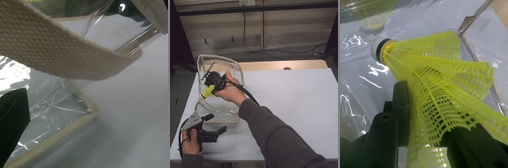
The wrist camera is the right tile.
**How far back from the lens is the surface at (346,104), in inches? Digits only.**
7.9

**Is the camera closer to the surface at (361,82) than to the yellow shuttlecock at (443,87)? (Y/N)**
N

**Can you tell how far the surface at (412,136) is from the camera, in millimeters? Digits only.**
81

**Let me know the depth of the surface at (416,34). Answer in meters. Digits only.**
0.270

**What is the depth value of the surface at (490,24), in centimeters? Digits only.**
31.5

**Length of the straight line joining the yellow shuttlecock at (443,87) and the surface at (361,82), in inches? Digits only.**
6.7

